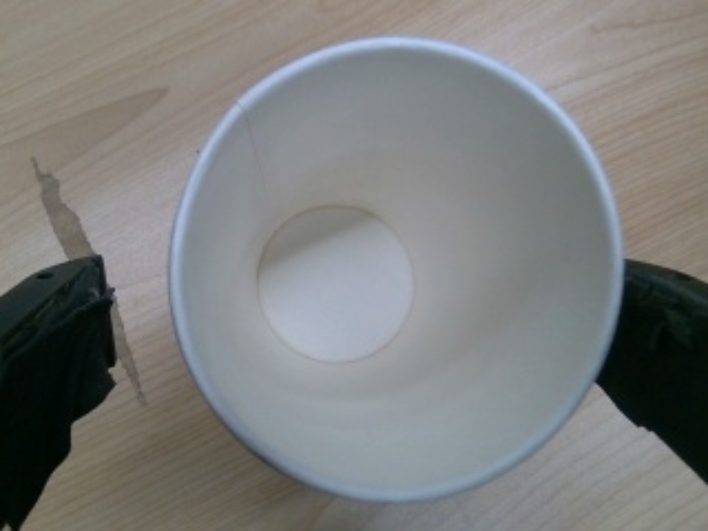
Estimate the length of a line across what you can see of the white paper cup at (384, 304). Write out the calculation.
Physical size ~ 7.4 cm
Edge pixels: (324, 486), (468, 52)
Size in the image = sqrt((468 - 324)**2 + (486 - 52)**2) = 457 px
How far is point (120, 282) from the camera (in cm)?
16.6
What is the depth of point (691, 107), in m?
0.180
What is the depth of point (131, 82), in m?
0.172
